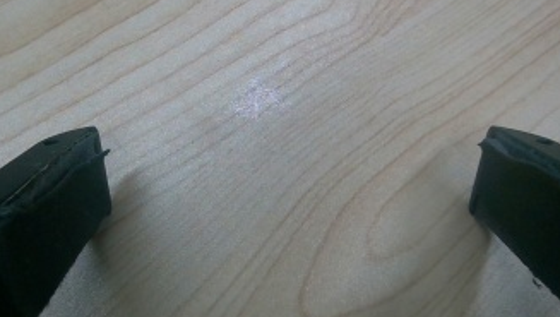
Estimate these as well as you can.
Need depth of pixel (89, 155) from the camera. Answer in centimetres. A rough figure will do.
8 centimetres
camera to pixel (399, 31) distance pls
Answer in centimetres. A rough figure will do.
12 centimetres
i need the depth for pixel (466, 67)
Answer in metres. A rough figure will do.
0.11 metres
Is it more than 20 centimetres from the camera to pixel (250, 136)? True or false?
false
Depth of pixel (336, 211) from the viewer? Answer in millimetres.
97 millimetres
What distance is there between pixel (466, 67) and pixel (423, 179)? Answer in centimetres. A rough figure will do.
4 centimetres
